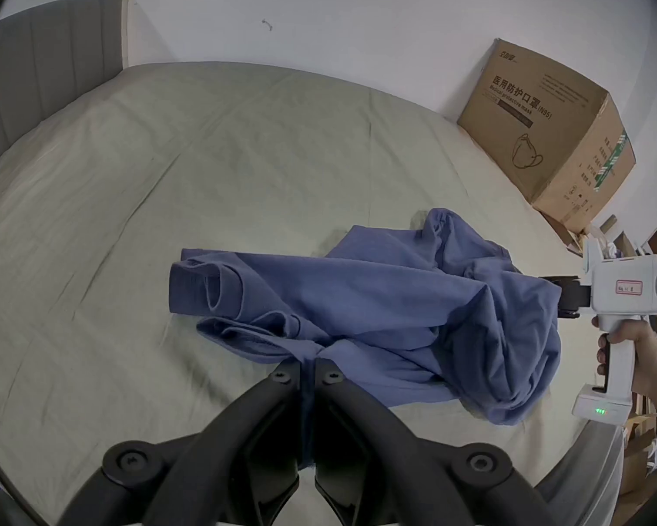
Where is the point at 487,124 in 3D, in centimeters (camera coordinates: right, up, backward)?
(67.9, 56.4, -79.0)

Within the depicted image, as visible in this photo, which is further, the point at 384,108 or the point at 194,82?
the point at 384,108

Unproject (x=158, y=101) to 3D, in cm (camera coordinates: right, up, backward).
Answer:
(-35.6, 34.4, -36.4)

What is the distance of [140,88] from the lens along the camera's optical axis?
40.5 cm

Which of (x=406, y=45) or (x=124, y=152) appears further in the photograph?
(x=406, y=45)

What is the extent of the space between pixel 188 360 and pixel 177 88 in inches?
24.88

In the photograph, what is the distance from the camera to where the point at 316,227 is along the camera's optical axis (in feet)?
0.874

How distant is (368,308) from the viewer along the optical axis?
18.4 centimetres

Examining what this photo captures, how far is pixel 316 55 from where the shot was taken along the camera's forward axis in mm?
720

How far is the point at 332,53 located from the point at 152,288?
1.002 meters

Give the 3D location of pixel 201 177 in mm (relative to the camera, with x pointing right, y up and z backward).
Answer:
(-154, 105, -262)

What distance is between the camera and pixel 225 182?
10.54 inches

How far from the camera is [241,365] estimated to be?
16.3 cm

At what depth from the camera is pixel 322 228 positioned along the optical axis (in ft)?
0.878

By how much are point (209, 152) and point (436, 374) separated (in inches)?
14.78

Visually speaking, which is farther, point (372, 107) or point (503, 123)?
point (503, 123)

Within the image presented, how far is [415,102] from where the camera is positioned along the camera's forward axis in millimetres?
910

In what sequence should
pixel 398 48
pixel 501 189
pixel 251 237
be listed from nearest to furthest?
pixel 251 237, pixel 501 189, pixel 398 48

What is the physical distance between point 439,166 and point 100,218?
591 millimetres

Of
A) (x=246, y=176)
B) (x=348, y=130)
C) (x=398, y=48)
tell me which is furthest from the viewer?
(x=398, y=48)

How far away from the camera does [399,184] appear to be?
0.372 m

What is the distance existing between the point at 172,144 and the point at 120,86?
19.95 inches

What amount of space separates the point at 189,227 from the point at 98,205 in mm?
132
